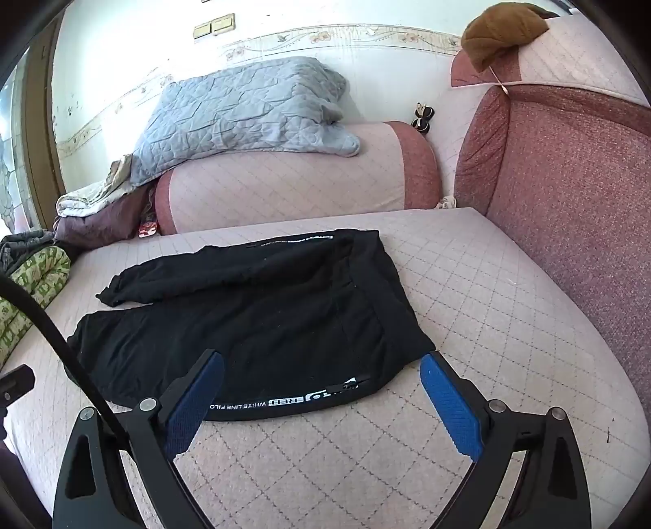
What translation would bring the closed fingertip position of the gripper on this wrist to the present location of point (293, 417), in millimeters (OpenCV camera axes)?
(-25, 79, 58)

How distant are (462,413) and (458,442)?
0.012 meters

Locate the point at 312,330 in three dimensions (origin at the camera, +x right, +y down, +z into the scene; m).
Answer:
(-0.010, 0.052, 0.259)

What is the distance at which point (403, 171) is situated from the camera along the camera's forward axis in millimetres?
528

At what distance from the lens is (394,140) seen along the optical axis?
0.530 meters

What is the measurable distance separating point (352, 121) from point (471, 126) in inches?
16.04

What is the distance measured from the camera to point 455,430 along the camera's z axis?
0.230 ft

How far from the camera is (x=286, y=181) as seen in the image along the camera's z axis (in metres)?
0.551

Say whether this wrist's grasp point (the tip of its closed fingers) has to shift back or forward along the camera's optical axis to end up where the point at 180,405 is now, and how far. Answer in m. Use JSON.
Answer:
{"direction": "back", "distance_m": 0.062}

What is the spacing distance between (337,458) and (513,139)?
0.720 metres

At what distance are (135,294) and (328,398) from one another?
0.345 m

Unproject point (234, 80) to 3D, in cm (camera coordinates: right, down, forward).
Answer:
(-25.2, -57.7, 51.8)

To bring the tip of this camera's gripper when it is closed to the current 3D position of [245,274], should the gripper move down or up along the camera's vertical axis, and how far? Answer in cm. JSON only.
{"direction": "up", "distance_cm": 4.4}

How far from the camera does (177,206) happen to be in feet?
1.934

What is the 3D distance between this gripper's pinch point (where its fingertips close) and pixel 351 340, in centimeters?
11.6

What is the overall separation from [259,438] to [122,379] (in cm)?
19.3

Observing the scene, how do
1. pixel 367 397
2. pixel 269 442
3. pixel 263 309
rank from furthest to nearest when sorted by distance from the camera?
pixel 263 309, pixel 367 397, pixel 269 442

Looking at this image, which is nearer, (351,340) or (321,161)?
(351,340)

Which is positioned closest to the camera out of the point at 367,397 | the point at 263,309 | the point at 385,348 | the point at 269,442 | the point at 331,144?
the point at 269,442

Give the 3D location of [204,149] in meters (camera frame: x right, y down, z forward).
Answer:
(-0.305, -0.342, 0.537)

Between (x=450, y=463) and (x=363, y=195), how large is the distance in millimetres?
540

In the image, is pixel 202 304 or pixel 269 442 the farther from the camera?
pixel 202 304

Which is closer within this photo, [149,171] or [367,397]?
[367,397]

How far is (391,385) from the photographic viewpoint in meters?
0.202

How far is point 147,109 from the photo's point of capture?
0.659 metres

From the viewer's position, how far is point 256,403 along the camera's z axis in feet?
0.644

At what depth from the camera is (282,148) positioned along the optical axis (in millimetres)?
528
